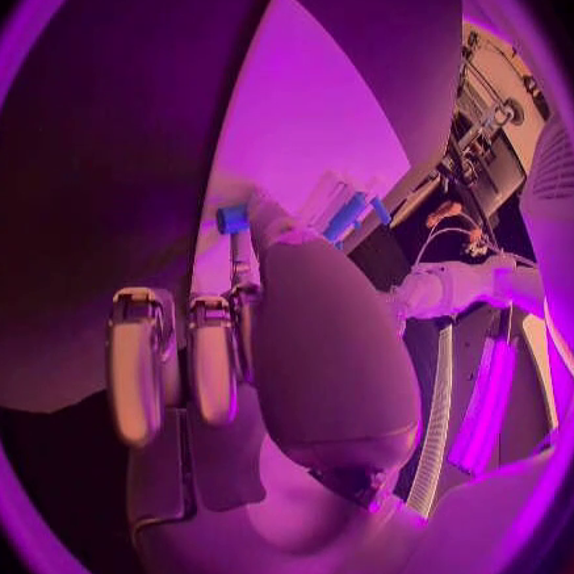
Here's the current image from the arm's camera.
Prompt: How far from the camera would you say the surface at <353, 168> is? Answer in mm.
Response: Close to 166 mm.

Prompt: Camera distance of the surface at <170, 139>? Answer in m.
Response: The camera is 0.056 m from the surface at <170, 139>.

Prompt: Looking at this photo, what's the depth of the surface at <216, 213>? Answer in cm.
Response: Looks like 10.9 cm.

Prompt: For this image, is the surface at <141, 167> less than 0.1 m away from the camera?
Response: yes

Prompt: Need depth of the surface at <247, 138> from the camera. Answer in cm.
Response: 7.8 cm from the camera.

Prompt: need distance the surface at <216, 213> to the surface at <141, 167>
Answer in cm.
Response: Approximately 5.6 cm.

